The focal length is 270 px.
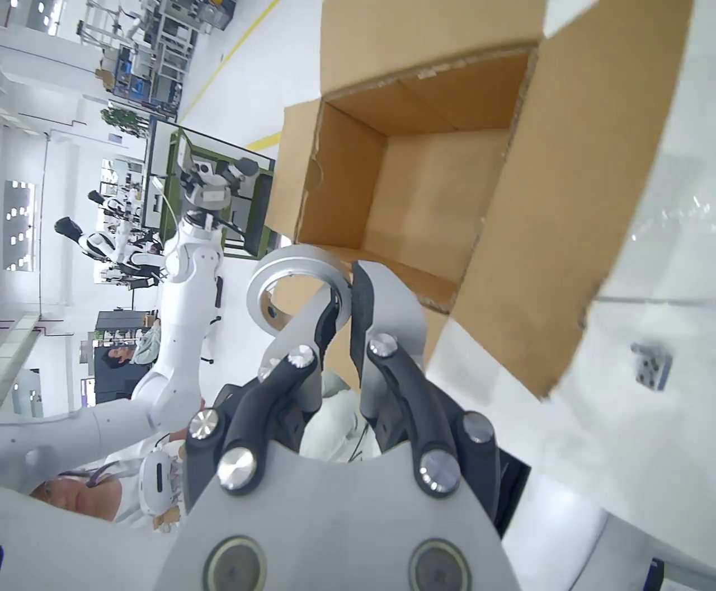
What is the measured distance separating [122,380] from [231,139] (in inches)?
140.86

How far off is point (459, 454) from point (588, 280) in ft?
0.395

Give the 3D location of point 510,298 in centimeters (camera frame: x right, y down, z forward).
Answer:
(10.0, 0.8, 15.6)

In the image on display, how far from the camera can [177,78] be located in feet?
15.091

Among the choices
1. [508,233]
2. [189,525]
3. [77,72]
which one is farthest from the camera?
[77,72]

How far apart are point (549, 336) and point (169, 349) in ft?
2.002

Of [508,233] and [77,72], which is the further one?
[77,72]

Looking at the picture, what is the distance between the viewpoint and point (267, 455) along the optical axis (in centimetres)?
6.0

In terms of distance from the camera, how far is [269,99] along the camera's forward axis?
7.793ft

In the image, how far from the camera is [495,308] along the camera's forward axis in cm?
16.3

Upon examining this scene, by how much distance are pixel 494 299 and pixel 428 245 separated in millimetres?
283

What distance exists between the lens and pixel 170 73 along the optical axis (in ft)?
14.800

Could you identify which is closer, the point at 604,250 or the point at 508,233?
the point at 604,250

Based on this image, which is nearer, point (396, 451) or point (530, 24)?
point (396, 451)

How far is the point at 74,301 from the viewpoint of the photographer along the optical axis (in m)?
4.841

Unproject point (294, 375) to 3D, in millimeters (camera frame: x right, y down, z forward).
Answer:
(-16, 27, 81)

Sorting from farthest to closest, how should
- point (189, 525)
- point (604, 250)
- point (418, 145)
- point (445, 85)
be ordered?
point (418, 145), point (445, 85), point (604, 250), point (189, 525)

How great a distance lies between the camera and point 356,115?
42.1 centimetres

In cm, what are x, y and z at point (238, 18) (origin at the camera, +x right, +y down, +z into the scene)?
(-137.1, -345.9, 317.0)

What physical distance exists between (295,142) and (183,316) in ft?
1.300

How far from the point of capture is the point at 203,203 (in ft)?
1.586

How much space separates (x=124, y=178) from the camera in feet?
16.648

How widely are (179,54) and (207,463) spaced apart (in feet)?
21.490
